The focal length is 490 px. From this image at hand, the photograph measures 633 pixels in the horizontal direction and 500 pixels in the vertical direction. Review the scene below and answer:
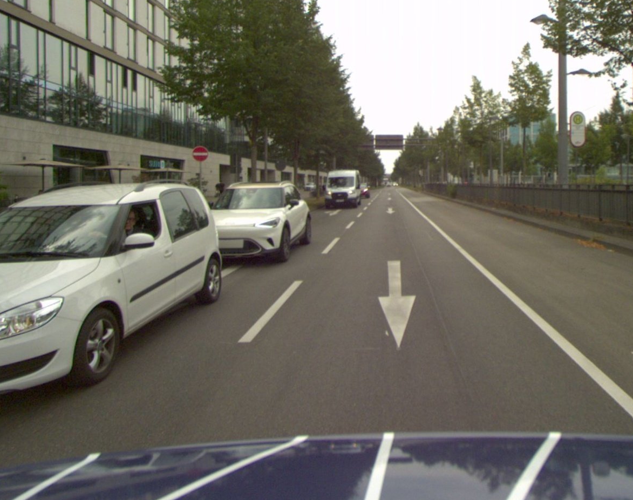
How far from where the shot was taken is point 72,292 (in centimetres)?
428

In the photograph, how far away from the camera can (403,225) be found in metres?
18.1

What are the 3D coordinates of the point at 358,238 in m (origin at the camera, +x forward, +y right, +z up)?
(14.60, 1.33, 0.37)

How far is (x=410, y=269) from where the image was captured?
30.0 feet

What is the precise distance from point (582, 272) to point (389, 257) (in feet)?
13.2

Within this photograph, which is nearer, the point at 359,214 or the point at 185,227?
the point at 185,227

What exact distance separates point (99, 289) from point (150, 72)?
3968 centimetres

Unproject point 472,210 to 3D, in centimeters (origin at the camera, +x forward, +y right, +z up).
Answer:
(2527, 843, 210)

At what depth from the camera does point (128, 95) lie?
37386 millimetres

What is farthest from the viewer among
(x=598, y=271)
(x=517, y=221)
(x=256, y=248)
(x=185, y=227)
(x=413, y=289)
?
(x=517, y=221)

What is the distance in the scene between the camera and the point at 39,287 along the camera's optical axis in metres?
4.26

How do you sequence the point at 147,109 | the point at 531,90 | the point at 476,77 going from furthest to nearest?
the point at 147,109 > the point at 476,77 > the point at 531,90

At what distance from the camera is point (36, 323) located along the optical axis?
3876mm

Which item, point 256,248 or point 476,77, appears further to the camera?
point 476,77

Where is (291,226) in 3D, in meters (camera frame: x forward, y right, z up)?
(10.61, -0.45, 0.53)

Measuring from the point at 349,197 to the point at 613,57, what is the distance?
2027cm

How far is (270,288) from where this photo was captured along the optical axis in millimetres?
8308

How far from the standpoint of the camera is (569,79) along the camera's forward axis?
14699mm

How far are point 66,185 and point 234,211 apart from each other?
79.8ft

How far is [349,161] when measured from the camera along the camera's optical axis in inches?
2768

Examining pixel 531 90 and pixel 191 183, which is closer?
pixel 531 90

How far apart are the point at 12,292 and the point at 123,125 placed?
35911 mm

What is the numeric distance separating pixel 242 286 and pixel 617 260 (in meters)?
7.10
